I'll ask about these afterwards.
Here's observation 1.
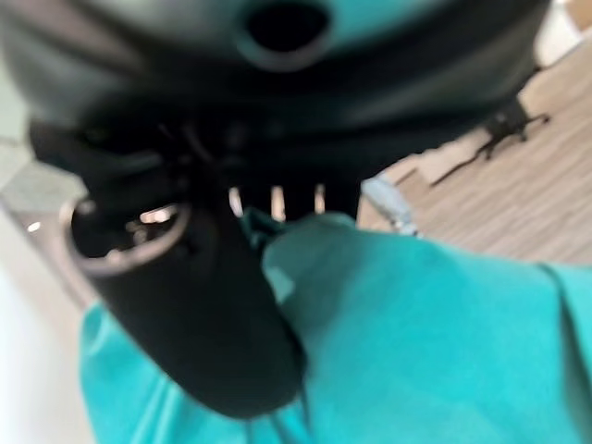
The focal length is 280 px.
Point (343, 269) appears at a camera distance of 3 in.
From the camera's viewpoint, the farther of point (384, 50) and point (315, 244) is point (315, 244).
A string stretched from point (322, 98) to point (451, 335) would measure 3 in.
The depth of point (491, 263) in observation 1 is 3 in.
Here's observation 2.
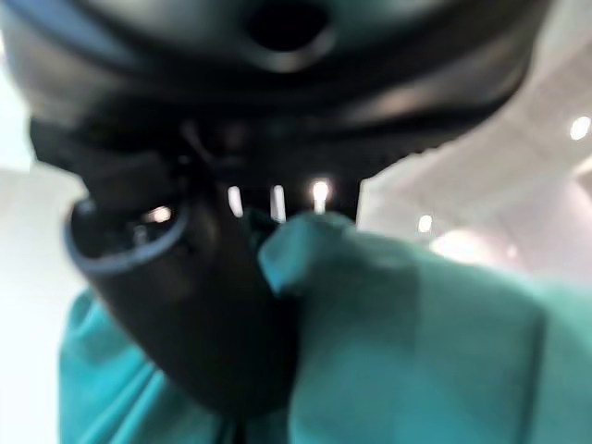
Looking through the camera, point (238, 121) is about 2 in away.
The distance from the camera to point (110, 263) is 2 in.
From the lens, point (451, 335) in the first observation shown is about 3 in away.
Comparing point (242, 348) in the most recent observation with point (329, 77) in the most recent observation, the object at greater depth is point (242, 348) in the most recent observation.
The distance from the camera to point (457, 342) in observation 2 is 3 in.
